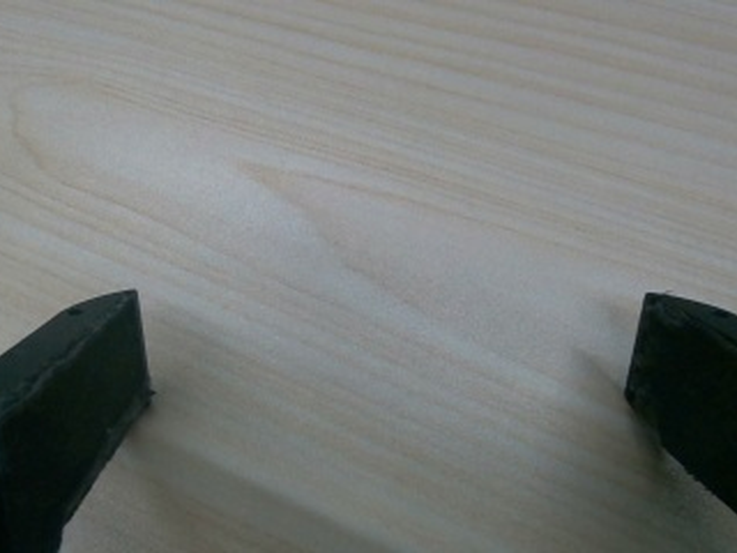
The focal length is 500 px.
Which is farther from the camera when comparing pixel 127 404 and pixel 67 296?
pixel 67 296

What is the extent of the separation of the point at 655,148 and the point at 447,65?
0.189 ft

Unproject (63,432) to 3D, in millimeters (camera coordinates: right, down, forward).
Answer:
(-39, 20, 61)

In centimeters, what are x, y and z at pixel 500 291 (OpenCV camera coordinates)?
(2.8, 0.3, 10.9)

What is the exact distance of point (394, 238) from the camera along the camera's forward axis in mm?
114

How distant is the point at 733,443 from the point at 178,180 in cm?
11.6

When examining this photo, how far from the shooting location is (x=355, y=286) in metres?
0.11

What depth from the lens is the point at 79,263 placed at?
0.11m

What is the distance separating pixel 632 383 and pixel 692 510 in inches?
0.91

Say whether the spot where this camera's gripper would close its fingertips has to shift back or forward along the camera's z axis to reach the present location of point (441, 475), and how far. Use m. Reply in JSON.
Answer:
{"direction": "back", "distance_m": 0.021}

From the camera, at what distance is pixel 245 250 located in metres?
0.11

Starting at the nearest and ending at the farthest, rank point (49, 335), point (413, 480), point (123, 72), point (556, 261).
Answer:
point (49, 335) < point (413, 480) < point (556, 261) < point (123, 72)

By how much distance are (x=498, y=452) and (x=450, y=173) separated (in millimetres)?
65

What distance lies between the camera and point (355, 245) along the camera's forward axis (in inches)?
4.43

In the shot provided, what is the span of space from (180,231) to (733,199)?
0.427 ft

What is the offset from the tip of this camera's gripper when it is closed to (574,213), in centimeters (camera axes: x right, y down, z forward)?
(4.5, -2.1, 0.6)

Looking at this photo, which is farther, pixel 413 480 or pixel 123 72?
pixel 123 72

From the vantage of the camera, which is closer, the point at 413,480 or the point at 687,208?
the point at 413,480

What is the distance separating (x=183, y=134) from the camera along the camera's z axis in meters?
0.12

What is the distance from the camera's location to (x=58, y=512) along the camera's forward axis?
60mm

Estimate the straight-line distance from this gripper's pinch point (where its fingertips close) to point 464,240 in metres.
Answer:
0.02

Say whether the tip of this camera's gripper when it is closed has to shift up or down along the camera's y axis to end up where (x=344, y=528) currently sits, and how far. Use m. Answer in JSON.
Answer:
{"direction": "down", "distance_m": 0.037}

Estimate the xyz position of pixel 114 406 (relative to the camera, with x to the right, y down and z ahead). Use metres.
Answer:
(-0.038, 0.019, 0.072)

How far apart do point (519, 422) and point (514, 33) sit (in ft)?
0.37

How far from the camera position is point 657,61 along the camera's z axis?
144 mm

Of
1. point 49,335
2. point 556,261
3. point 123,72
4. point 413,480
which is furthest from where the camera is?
point 123,72

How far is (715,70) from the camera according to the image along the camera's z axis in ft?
0.47
